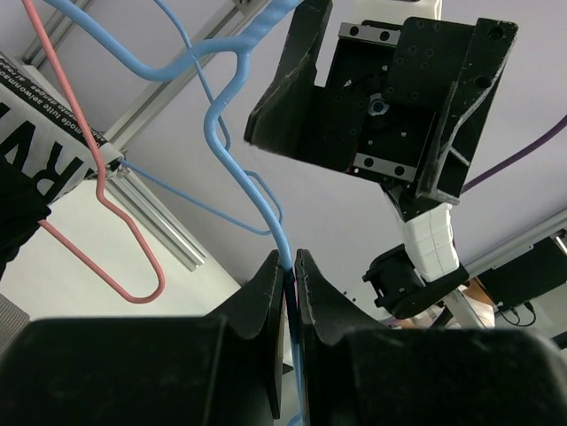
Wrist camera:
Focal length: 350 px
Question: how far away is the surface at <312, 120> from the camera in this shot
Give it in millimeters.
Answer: ~229 mm

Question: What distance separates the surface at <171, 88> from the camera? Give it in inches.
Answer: ~24.3 in

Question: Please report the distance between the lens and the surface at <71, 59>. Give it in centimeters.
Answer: ~77.1 cm

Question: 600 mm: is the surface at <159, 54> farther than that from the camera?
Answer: yes

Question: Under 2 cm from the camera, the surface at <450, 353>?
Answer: no

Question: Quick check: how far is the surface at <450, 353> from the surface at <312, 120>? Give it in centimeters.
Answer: ~21.1 cm

